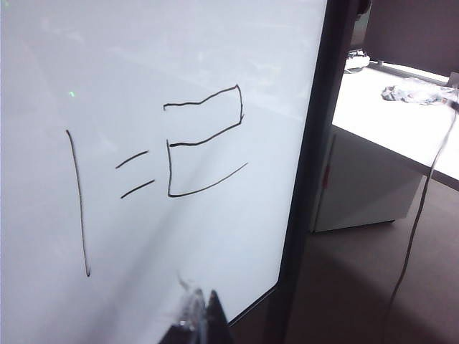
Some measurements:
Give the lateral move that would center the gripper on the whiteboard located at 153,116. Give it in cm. 5.3cm to the left, approximately.
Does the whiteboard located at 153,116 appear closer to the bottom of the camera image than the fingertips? No.
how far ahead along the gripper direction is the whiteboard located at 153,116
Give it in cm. 16.7cm.
